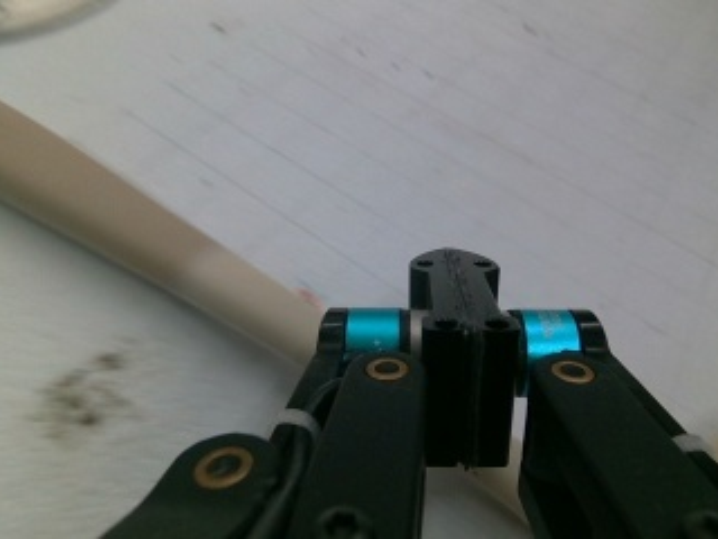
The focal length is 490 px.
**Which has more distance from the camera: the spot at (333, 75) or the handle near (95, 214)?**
The spot at (333, 75)

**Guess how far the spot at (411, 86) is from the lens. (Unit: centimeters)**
19.6 centimetres

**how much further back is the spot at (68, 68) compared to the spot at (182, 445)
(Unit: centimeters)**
7.1 centimetres

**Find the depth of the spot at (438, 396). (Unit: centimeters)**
7.6 centimetres

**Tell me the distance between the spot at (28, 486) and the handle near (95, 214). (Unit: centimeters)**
6.0 centimetres

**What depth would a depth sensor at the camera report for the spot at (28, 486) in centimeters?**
10.4 centimetres

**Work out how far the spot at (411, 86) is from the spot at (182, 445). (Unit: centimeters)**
15.4 centimetres

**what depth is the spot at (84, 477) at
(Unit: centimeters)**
10.5 centimetres

